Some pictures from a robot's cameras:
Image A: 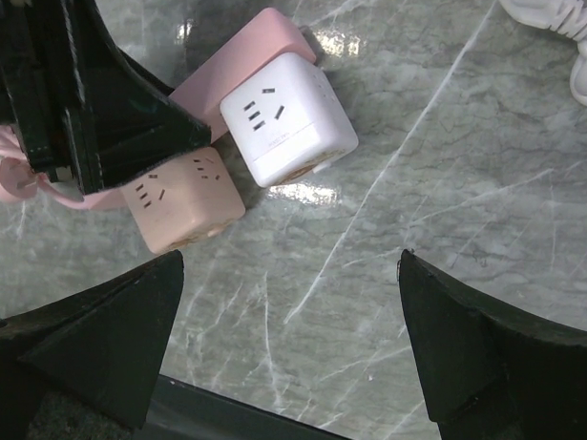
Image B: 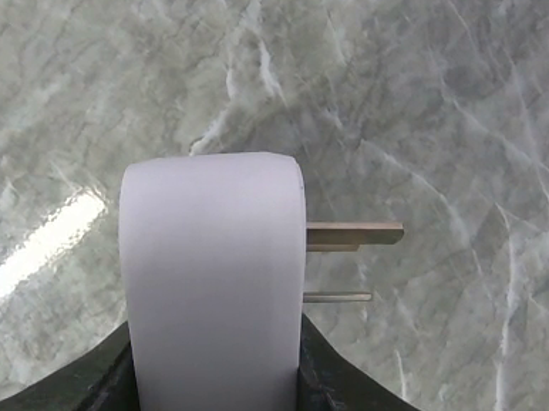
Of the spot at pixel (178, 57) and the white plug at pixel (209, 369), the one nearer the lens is the white plug at pixel (209, 369).
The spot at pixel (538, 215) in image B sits 247 mm from the camera.
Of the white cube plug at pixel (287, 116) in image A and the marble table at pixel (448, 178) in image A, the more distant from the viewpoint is the marble table.
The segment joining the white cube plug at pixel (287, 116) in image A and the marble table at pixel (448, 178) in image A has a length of 117 mm.
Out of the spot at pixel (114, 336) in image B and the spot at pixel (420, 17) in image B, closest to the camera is the spot at pixel (114, 336) in image B.
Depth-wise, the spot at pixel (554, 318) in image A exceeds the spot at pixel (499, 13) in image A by 43 mm.
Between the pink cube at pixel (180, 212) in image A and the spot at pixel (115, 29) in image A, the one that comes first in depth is the pink cube at pixel (180, 212) in image A.
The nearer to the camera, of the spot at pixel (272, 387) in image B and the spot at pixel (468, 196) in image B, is the spot at pixel (272, 387) in image B.
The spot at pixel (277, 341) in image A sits 330 mm from the camera.
